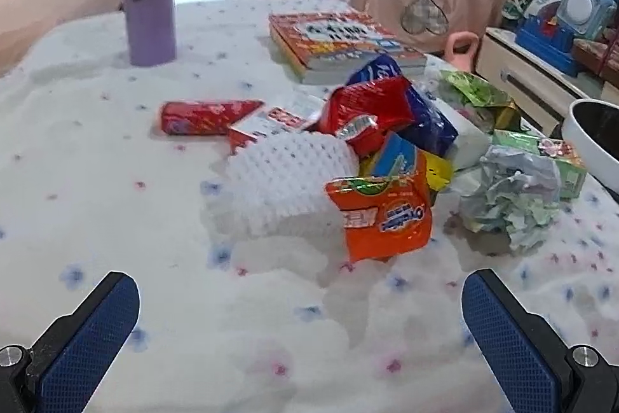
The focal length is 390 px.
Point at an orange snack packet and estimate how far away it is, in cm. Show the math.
Pixel: (388, 215)
Edge pixels: (344, 220), (431, 209)
Apparent size = sqrt((431 - 344)^2 + (220 - 209)^2) = 88 px
True size: about 4.9 cm
Depth = focal length * true size / apparent size = 390 * 4.9 / 88 = 21.7 cm
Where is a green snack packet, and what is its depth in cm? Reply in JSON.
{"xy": [562, 152], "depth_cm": 29.4}
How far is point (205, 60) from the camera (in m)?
0.459
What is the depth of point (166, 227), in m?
0.243
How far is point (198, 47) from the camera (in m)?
0.497
